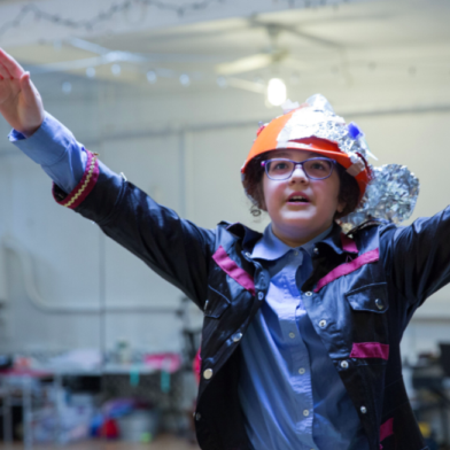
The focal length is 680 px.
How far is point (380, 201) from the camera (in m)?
1.558
